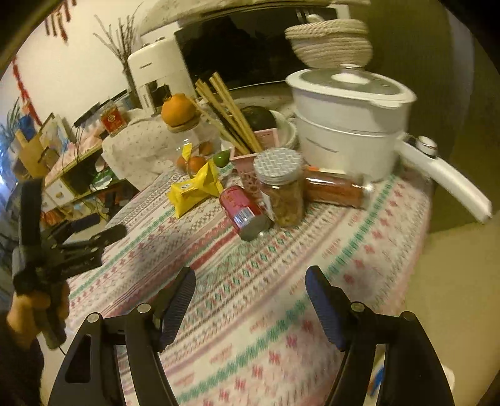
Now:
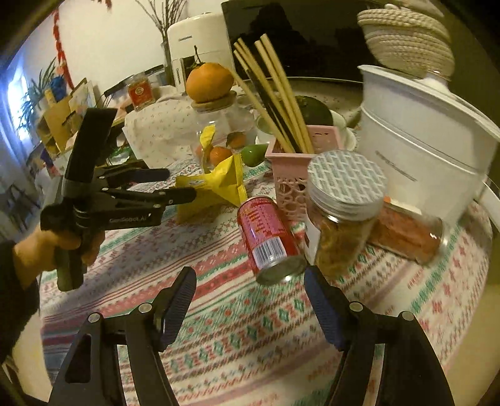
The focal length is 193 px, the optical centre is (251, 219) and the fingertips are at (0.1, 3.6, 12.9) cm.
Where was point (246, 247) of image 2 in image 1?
[229, 219]
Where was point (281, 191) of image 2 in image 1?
[245, 179]
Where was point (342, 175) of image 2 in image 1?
[272, 162]
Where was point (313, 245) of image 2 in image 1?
[269, 206]
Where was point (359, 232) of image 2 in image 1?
[293, 192]
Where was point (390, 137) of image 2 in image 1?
[313, 127]
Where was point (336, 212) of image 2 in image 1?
[274, 183]
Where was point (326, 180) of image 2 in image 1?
[263, 167]
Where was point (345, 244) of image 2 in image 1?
[288, 201]
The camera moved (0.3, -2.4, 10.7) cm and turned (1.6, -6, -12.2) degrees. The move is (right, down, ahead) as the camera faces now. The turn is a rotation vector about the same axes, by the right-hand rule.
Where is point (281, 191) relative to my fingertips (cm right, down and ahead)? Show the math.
Same point in image 1: (245, 179)
Lens distortion: small
With the camera's turn undone = (245, 179) rotated by (-1.6, 6, 12.2) degrees = (273, 186)
Parallax in x = 273 - 281 = -8 px, too small to triangulate
Depth: about 20.8 cm
Right of the camera = (x - centre x) * depth / focal length = (281 - 251) * 20.8 / 193 = 3.2 cm
Down from the camera = (y - centre y) * depth / focal length = (191 - 219) * 20.8 / 193 = -3.0 cm
From the fingertips = (right, down, depth) - fingertips = (3.2, -3.0, 20.8) - (0.1, 3.6, 12.9) = (3.1, -6.6, 7.9) cm
Would the fingertips close on that exact spot? no
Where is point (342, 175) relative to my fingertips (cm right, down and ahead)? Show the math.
Same point in image 1: (272, 162)
Lens distortion: too large to triangulate
Depth: about 11.1 cm
Right of the camera: about 5.9 cm
Down from the camera: about -2.9 cm
From the fingertips = (right, down, depth) - fingertips = (5.9, -2.9, 11.1) - (0.1, 3.6, 12.9) = (5.8, -6.5, -1.8) cm
Would the fingertips close on that exact spot? no
